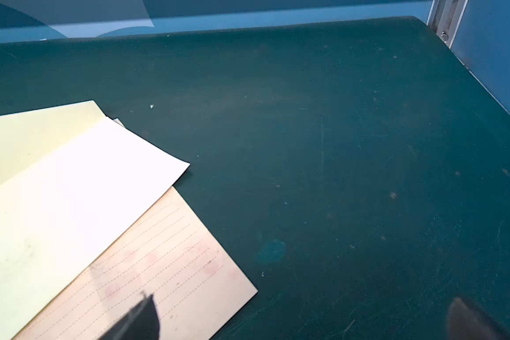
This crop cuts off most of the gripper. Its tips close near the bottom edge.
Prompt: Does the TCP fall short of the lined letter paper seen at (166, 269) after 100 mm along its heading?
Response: No

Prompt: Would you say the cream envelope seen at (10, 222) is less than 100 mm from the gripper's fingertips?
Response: No

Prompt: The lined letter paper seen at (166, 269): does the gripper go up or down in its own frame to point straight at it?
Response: Down

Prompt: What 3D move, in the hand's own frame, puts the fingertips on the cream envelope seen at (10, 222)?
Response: Left by 203 mm / down by 49 mm / forward by 102 mm

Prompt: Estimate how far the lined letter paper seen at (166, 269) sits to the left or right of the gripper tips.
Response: Left by 85 mm

